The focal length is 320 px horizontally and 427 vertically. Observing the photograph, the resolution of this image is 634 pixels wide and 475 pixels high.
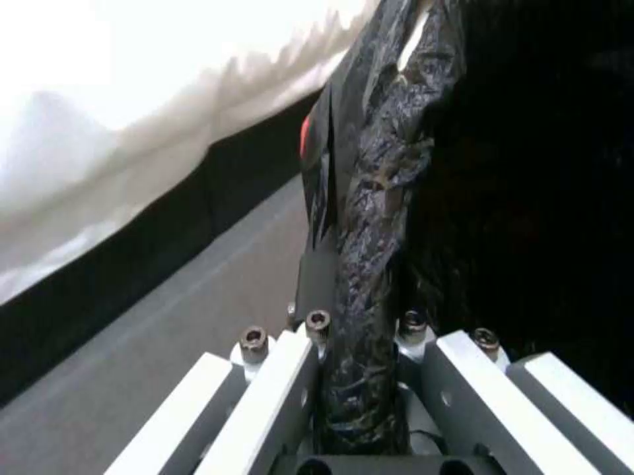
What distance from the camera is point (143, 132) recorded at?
259 mm

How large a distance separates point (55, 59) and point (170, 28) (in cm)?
8.5

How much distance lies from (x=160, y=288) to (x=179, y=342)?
5.7 cm

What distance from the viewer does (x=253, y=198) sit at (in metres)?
0.474

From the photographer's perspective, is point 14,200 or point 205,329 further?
point 205,329

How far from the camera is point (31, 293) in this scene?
263 millimetres

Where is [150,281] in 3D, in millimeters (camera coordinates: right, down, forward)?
(-192, 35, 364)

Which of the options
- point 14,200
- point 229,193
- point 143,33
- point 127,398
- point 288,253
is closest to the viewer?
point 14,200

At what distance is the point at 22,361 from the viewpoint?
276 millimetres

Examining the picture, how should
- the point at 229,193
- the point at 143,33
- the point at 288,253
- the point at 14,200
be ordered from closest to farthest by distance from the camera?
the point at 14,200, the point at 143,33, the point at 229,193, the point at 288,253

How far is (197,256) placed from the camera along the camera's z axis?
0.414 metres

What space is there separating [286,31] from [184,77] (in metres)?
0.140

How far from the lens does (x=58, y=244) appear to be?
9.61 inches

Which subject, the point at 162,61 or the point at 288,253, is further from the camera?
the point at 288,253

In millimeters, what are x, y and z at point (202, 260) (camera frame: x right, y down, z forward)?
(-150, 19, 413)

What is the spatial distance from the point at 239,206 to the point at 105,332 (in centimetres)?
19.7

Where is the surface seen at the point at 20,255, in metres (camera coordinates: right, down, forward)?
(-0.211, 0.008, 0.225)

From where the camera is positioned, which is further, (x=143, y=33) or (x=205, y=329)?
(x=205, y=329)

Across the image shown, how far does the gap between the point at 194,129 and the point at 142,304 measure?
0.165 m

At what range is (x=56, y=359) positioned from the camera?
0.301m

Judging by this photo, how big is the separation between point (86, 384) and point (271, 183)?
0.979 feet

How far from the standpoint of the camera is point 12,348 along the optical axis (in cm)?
26.6

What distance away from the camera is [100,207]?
0.258 metres
